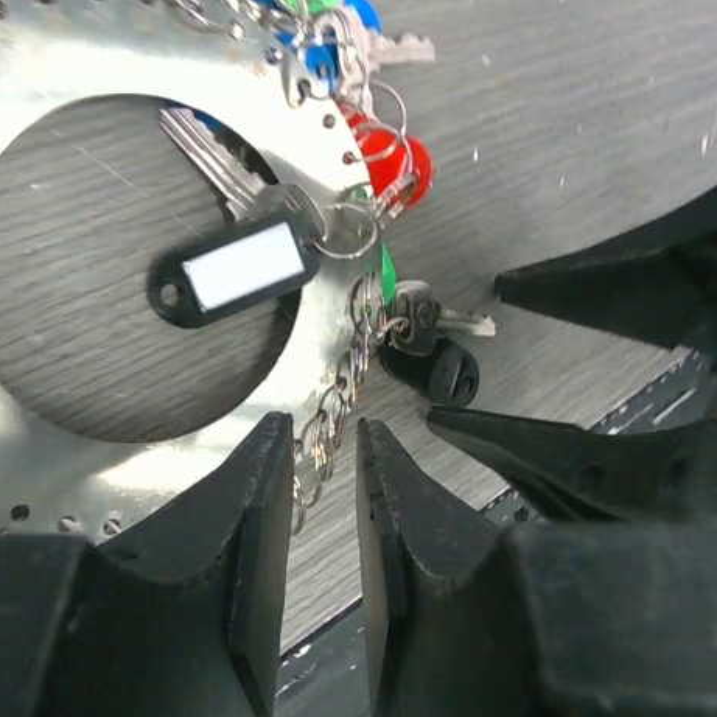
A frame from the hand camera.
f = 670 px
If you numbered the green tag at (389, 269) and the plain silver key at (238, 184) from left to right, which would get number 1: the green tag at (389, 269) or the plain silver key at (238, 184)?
the plain silver key

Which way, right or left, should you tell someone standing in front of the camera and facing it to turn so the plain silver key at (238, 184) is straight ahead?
right

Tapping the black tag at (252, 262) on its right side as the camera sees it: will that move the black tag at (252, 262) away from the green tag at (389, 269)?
yes

